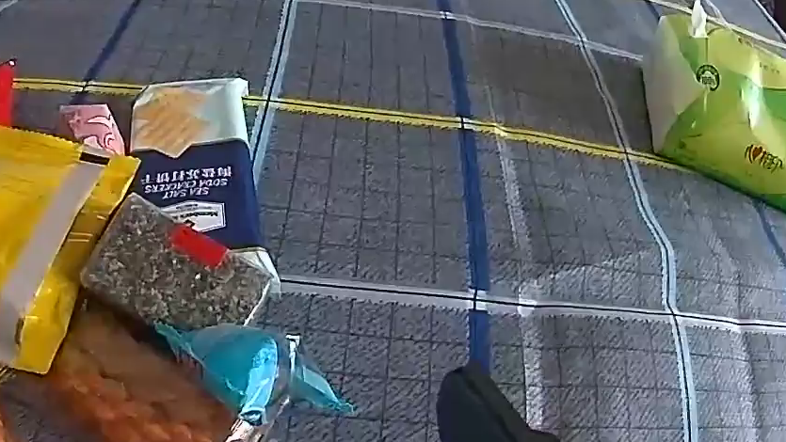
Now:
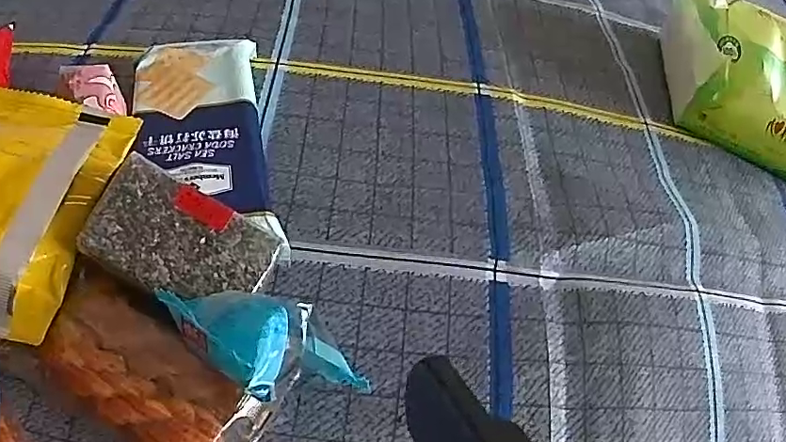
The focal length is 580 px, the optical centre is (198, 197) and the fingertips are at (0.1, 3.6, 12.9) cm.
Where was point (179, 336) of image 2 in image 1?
[176, 365]
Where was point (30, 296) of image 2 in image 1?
[37, 327]
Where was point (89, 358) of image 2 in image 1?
[93, 385]
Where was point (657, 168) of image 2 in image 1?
[636, 197]
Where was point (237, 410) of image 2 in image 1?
[231, 433]
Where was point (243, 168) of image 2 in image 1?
[235, 205]
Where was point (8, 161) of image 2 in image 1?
[13, 198]
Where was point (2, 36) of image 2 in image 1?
[3, 72]
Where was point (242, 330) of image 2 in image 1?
[235, 360]
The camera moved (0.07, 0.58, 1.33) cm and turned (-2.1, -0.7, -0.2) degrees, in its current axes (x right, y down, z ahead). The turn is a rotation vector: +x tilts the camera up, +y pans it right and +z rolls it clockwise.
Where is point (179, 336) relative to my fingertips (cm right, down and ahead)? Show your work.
In image 1: (176, 365)
Lens distortion: small
With the camera's turn undone = (176, 365) rotated by (2.1, 0.7, 0.2) degrees = (183, 342)
Shift in y = 342 - 336 = 6 px, too small to triangulate
Depth by eye ≈ 17.9 cm
Right of the camera = (x - centre x) · depth / focal length = (179 - 198) · 17.9 / 580 = -0.6 cm
Down from the camera = (y - centre y) · depth / focal length = (336 - 197) · 17.9 / 580 = 4.3 cm
From the fingertips = (right, down, depth) - fingertips = (-0.6, 4.3, 17.9) - (0.1, 3.6, 12.9) = (-0.7, 0.7, 5.0) cm
Would the fingertips close on that exact spot? no
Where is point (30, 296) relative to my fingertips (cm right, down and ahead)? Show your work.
In image 1: (37, 327)
Lens distortion: too large to triangulate
Depth by eye ≈ 17.8 cm
Right of the camera ≈ -5.4 cm
Down from the camera ≈ 3.2 cm
From the fingertips = (right, down, depth) - fingertips = (-5.4, 3.2, 17.8) - (0.1, 3.6, 12.9) = (-5.5, -0.4, 4.9) cm
Would the fingertips close on that exact spot? no
